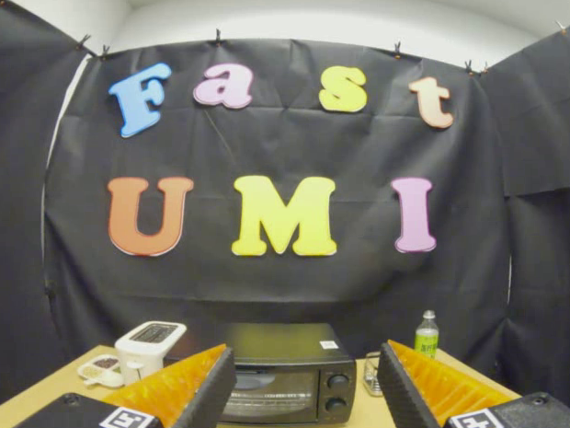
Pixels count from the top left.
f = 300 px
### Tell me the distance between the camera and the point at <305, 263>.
97.9cm

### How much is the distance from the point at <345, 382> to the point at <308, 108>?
107.6cm

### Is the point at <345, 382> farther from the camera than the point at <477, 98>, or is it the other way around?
The point at <477, 98>

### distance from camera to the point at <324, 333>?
57.9cm

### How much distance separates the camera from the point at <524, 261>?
89.2cm

